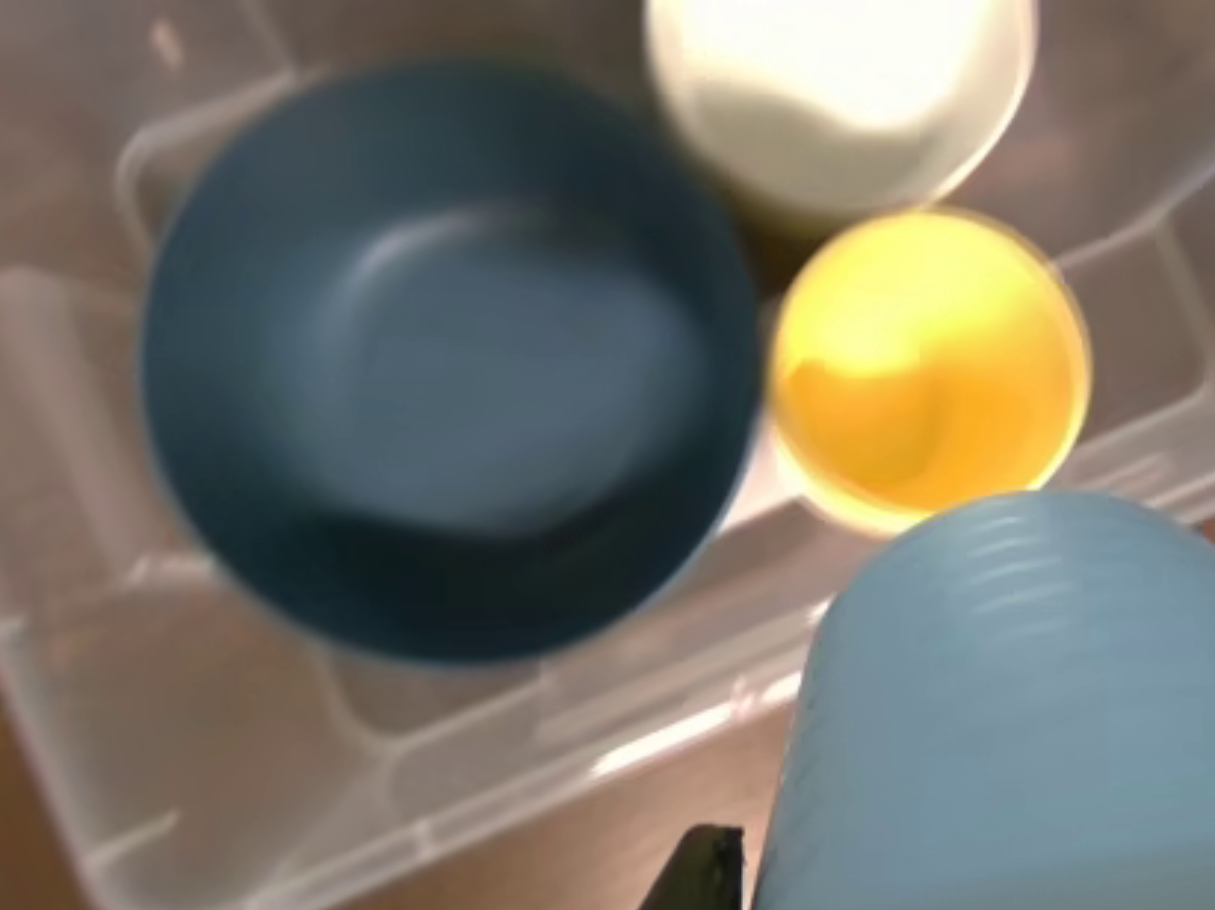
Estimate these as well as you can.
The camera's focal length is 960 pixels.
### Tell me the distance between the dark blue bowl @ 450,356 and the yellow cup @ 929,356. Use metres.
0.158 m

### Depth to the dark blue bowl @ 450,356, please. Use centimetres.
32.2 cm

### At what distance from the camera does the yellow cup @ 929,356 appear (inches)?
11.3 in

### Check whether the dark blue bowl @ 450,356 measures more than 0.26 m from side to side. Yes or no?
No

